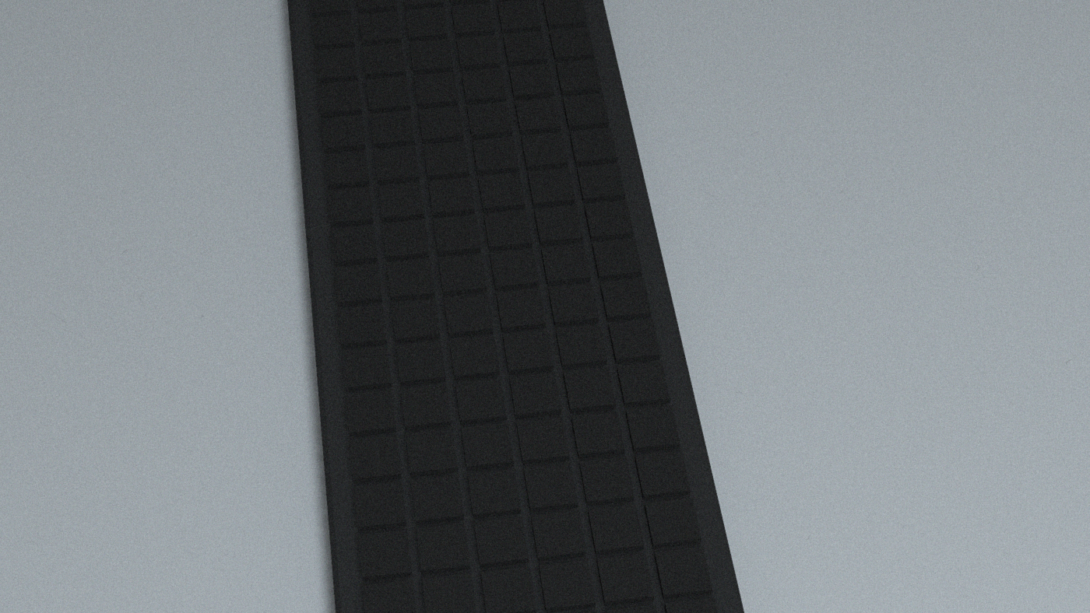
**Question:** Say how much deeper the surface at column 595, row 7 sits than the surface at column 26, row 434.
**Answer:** 11.8 cm.

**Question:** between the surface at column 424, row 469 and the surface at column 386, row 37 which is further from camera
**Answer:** The surface at column 386, row 37.

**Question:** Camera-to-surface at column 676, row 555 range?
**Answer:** 61.1 cm.

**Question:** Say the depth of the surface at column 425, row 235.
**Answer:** 69.5 cm.

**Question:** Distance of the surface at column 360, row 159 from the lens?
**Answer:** 71.8 cm.

